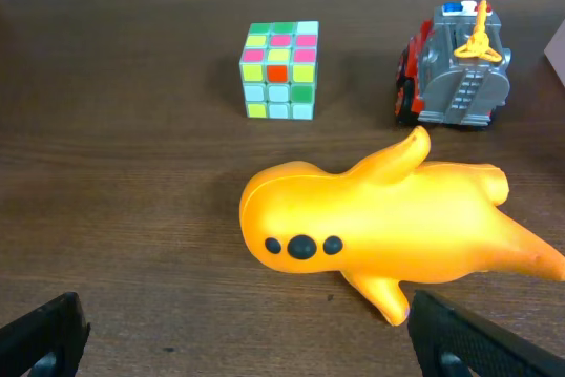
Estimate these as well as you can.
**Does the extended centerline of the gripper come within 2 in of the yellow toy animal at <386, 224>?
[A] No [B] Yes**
A

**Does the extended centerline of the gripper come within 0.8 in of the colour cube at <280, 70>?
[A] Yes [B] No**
B

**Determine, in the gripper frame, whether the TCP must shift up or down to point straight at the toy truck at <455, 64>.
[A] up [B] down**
A

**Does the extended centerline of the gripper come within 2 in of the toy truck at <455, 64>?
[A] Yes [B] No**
B

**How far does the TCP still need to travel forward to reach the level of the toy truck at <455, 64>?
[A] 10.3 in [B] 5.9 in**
B

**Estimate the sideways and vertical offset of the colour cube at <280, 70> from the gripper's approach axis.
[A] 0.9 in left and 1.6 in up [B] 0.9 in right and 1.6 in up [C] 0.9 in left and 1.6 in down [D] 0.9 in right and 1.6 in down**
B

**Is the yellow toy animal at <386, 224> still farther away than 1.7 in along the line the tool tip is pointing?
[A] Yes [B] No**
A

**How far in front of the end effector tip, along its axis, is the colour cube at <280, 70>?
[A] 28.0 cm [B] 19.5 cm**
B

